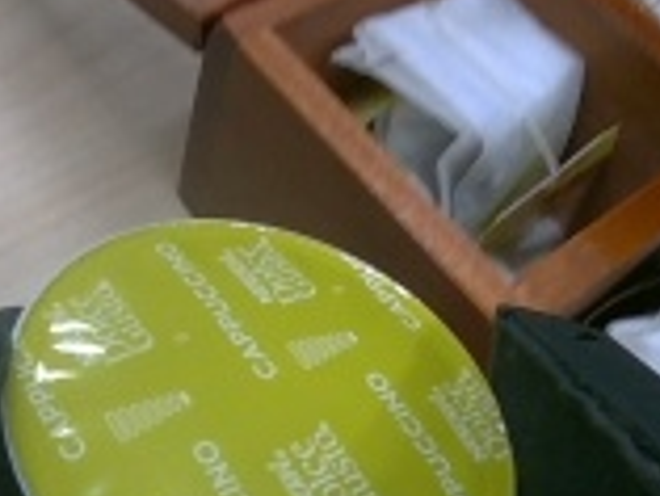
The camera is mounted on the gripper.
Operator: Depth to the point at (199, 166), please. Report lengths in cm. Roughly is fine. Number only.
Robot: 18
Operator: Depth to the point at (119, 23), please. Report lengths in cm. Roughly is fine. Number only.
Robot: 21
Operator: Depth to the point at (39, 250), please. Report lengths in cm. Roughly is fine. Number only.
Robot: 17
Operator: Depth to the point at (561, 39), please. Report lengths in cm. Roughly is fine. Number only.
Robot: 18
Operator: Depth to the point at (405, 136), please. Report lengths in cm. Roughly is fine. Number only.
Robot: 16
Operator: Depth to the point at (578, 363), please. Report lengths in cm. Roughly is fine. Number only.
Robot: 9
